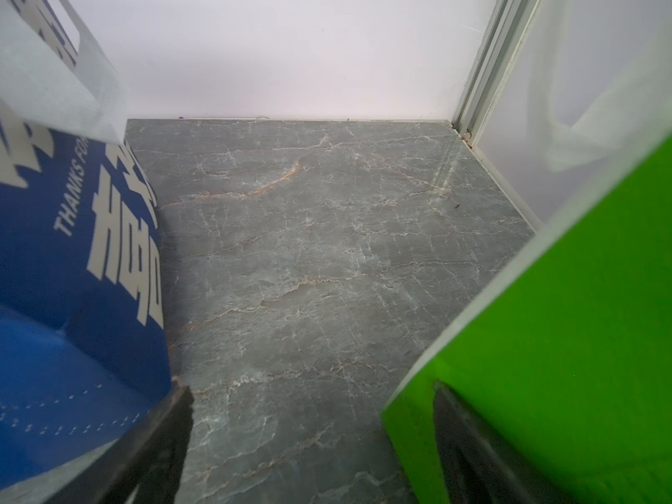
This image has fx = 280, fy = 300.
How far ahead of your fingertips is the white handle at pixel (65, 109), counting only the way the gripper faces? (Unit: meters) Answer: 0.058 m forward.
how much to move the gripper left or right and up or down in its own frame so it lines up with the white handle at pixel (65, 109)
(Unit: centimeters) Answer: It's 9.7 cm left and 8.3 cm up in the gripper's frame.
